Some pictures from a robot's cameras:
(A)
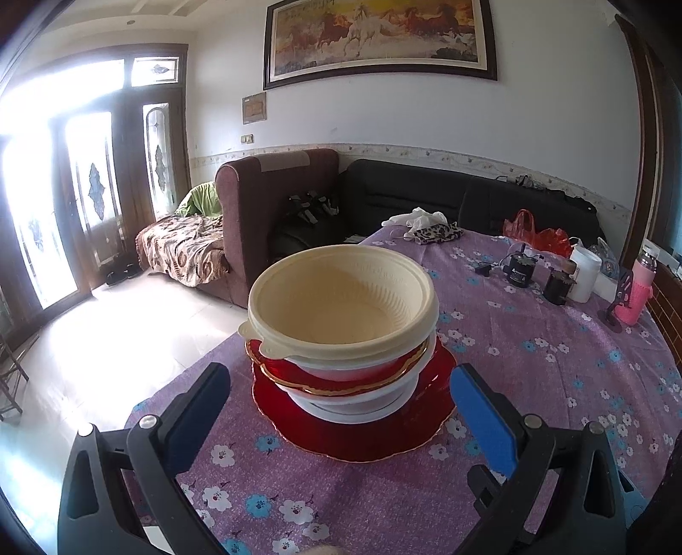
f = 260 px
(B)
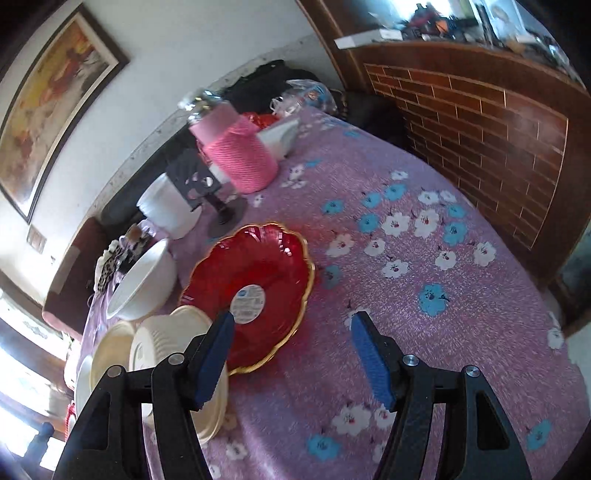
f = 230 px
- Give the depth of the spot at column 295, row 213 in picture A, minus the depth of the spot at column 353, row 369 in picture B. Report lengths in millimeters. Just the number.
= 1304
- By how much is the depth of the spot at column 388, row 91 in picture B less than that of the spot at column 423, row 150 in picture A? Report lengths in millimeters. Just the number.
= 777
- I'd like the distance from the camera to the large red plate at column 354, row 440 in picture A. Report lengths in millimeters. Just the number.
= 182
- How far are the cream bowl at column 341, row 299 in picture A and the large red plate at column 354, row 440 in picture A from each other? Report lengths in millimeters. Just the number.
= 132
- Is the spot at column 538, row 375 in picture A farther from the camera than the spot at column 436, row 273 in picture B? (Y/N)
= Y
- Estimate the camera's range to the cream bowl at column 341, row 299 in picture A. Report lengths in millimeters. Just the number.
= 255
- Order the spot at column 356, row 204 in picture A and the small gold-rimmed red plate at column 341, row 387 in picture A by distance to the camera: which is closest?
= small gold-rimmed red plate at column 341, row 387 in picture A
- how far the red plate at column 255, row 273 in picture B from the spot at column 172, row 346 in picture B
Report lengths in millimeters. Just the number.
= 122
